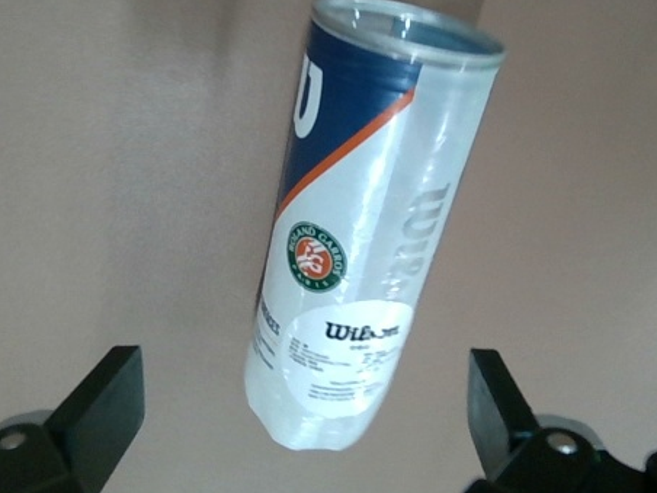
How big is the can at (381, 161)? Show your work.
Actual size ≈ 20.5 cm
Edge pixels: (325, 448), (413, 5)
Apparent size = √((413 − 325)² + (448 − 5)²) = 452 px
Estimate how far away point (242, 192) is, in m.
0.271
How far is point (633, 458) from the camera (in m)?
0.437
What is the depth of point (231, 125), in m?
0.255
